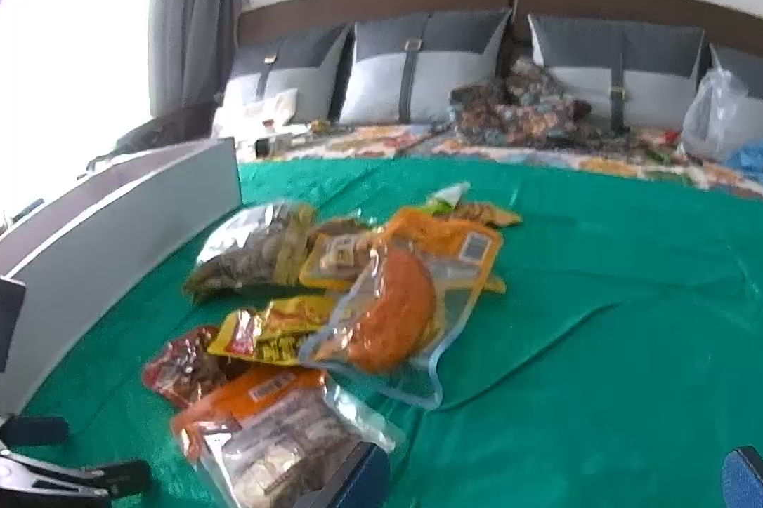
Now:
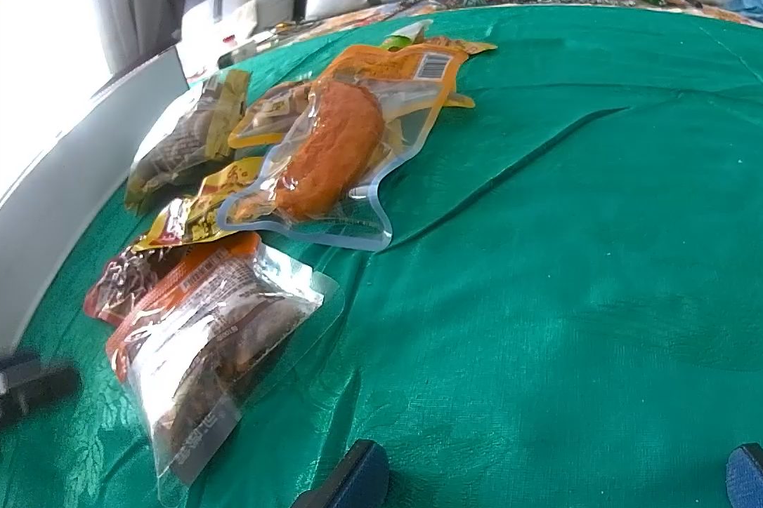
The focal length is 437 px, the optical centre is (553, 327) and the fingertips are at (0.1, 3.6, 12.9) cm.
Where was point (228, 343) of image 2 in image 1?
[317, 463]
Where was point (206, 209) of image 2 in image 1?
[278, 334]
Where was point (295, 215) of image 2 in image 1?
[366, 369]
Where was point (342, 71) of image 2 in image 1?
[399, 235]
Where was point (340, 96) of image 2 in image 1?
[401, 267]
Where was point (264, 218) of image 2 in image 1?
[337, 363]
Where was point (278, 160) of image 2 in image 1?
[348, 312]
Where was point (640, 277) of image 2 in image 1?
[622, 454]
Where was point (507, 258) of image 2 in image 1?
[528, 431]
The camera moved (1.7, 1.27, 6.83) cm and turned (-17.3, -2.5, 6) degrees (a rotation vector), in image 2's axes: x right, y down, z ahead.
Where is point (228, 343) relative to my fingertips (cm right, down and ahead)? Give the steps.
Match in image 1: (317, 463)
Lens distortion: too large to triangulate
Depth ≈ 12.1 cm
Right of the camera ≈ -11.3 cm
Down from the camera ≈ 0.6 cm
From the fingertips = (right, down, depth) - fingertips = (-11.3, 0.6, 12.1) - (0.1, 3.6, 12.9) = (-11.4, -3.0, -0.8) cm
Between the fingers? no
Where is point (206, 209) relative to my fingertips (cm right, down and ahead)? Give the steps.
Match in image 1: (278, 334)
Lens distortion: too large to triangulate
Depth ≈ 16.8 cm
Right of the camera ≈ -18.2 cm
Down from the camera ≈ -6.2 cm
From the fingertips = (right, down, depth) - fingertips = (-18.2, -6.2, 16.8) - (0.1, 3.6, 12.9) = (-18.3, -9.8, 3.9) cm
Between the fingers? no
